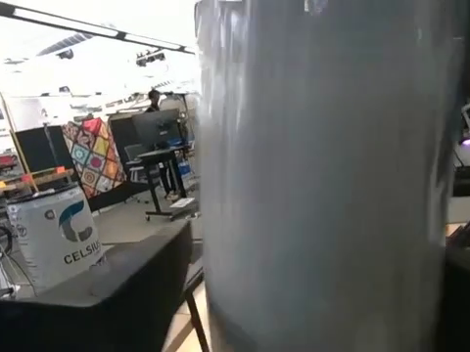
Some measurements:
Query: How much lateral travel brings the tool tip in line with the white can near [52, 220]?
Result: My estimate is 175 millimeters left.
Query: How far forward along the gripper's pointing direction does the white can near [52, 220] sit relative to the gripper's fingertips?
Result: 125 millimeters ahead.
